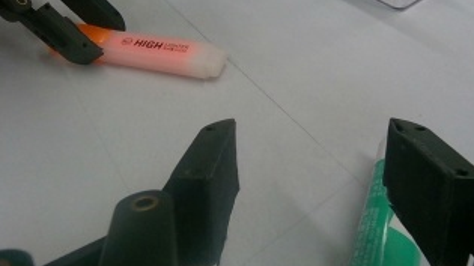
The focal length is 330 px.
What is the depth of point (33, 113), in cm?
19.0
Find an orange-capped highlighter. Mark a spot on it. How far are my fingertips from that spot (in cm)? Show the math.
Where the fingertips would meet: at (308, 151), depth ≈ 11.2 cm
Orange-capped highlighter: at (185, 57), depth ≈ 20.5 cm
Ahead = object depth − fingertip depth = 20.5 − 11.2 = 9.3 cm
Right of the fingertips ≈ -6.9 cm
Down from the fingertips ≈ -5.2 cm
Straight-line distance = √(ahead² + right² + down²) = √(9.3² + (-6.9)² + (-5.2)²) = 12.7 cm
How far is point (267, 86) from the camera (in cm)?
20.4
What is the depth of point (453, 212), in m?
0.071
